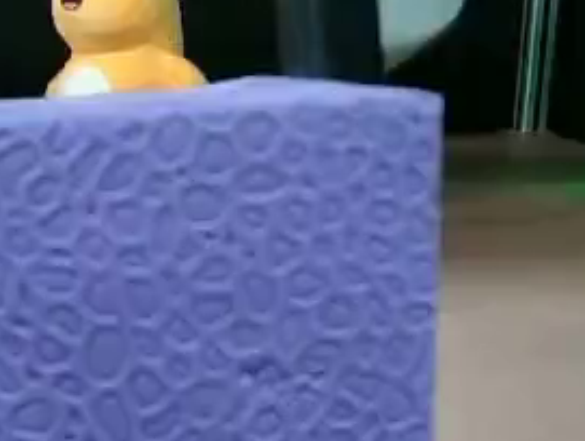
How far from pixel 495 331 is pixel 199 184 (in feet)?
1.183

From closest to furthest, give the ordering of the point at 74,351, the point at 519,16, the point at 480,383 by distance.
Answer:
the point at 74,351
the point at 480,383
the point at 519,16

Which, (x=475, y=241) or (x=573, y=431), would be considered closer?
(x=573, y=431)

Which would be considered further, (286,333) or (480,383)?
(480,383)

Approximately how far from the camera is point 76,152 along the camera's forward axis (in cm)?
7.5

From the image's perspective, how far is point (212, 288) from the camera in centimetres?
7.9

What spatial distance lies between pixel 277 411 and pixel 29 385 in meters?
0.025

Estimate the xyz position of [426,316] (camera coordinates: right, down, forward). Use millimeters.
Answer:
(13, 10, 86)

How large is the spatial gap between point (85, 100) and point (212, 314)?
25 mm

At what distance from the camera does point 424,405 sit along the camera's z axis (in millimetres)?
87

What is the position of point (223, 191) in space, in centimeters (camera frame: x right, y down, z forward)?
(-0.6, -0.3, 7.8)

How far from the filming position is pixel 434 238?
8.4cm

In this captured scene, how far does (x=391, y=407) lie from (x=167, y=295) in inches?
1.05

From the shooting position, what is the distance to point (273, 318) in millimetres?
81

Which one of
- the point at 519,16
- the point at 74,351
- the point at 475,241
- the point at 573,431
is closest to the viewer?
the point at 74,351

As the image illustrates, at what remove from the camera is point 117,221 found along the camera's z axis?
77 mm

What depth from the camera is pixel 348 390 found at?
3.33 inches

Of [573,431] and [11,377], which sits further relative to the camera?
[573,431]

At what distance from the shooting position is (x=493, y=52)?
1386 millimetres

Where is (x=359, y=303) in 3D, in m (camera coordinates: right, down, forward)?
(0.006, 0.008, 0.083)

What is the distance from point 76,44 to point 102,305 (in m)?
0.743

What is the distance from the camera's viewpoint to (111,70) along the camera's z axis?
0.764m
